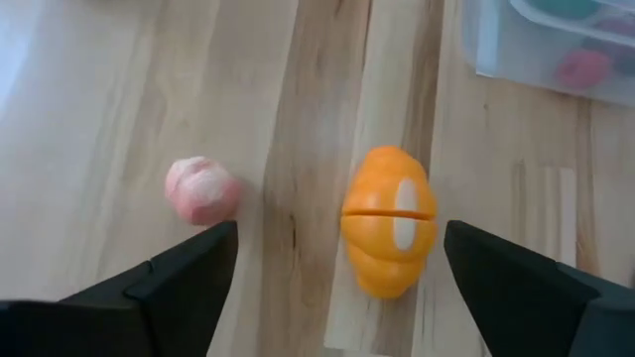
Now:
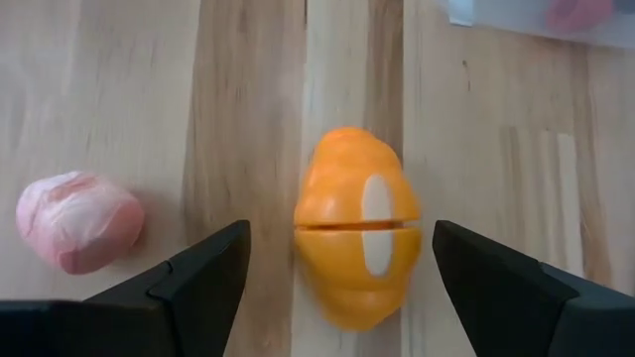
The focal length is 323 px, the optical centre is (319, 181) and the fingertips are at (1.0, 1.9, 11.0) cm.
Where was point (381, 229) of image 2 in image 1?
[408, 217]
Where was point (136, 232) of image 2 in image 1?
[234, 203]
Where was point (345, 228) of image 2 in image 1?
[381, 215]
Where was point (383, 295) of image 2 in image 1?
[406, 267]
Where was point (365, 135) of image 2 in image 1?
[401, 152]
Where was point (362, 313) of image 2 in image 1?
[389, 279]
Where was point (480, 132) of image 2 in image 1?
[494, 161]
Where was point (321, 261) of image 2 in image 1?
[362, 237]
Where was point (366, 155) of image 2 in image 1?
[401, 166]
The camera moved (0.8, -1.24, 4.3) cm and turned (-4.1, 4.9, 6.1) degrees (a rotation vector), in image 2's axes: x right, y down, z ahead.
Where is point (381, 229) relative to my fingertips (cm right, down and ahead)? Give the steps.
Same point in image 1: (408, 217)
Lens distortion: small
Corrected for the turn = (408, 217) rotated by (4.1, -4.9, -6.1) degrees = (381, 185)
Shift in y = 185 − 229 = -44 px
Pixels from centre = 185 − 181 = 4 px
Depth = (focal length × move down − pixels from centre × move ahead) / shift = (323 × (-1.24) − 4 × 4.3) / (-44) = (-400.52 − 17.2) / (-44) = -417.72 / (-44) = 9.5 cm
Right of the camera = (x − centre x) × depth / focal length = (381 − 319) × 9.5 / 323 = 1.8 cm
Down from the camera = (y − centre y) × depth / focal length = (229 − 181) × 9.5 / 323 = 1.4 cm
Offset = (right, down, depth) − fingertips = (1.8, 1.4, 9.5) − (1.0, 1.9, 11.0) = (0.8, -0.5, -1.5) cm
Between the fingers? yes
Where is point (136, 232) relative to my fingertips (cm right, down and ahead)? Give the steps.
Same point in image 1: (234, 203)
Lens distortion: small
Corrected for the turn = (234, 203) rotated by (4.1, -4.9, -6.1) degrees = (206, 191)
Shift in x = 206 − 136 = 70 px
Pixels from centre = 206 − 319 = -113 px
Depth = (focal length × move right − pixels from centre × move ahead) / shift = (323 × 0.8 − (-113) × 4.3) / 70 = (258.4 − (-485.9)) / 70 = 744.3 / 70 = 10.6 cm
Right of the camera = (x − centre x) × depth / focal length = (136 − 319) × 10.6 / 323 = -6.0 cm
Down from the camera = (y − centre y) × depth / focal length = (232 − 181) × 10.6 / 323 = 1.7 cm
Offset = (right, down, depth) − fingertips = (-6.0, 1.7, 10.6) − (1.0, 1.9, 11.0) = (-7.0, -0.2, -0.4) cm
Between the fingers? no
